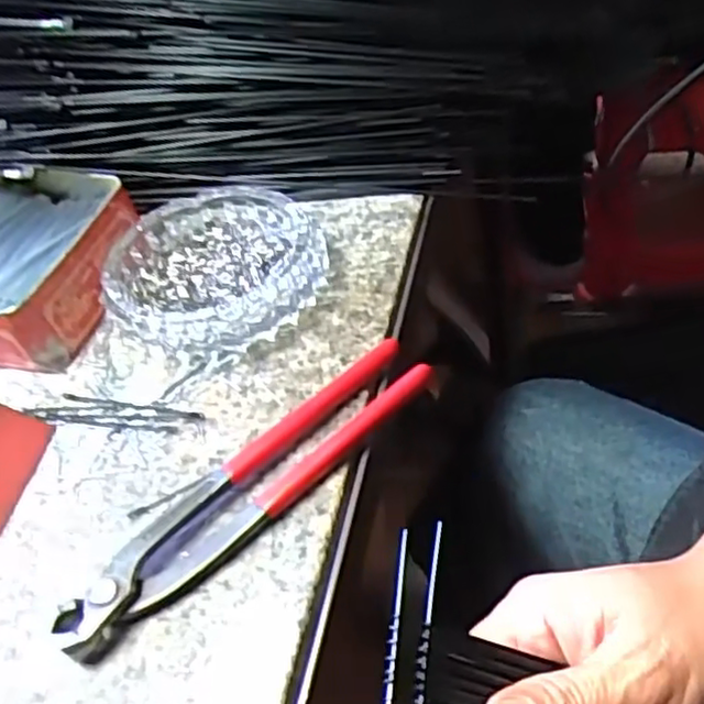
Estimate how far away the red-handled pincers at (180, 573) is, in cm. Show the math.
Endpoints: (67, 655), (421, 363)
True span: about 21.4 cm
Span in the image = sqrt((421 - 67)^2 + (655 - 363)^2) = 459 px
Focal length: about 750 px
Distance = focal length * true span / span in the image = 750 * 21.4 / 459 = 35.0 cm
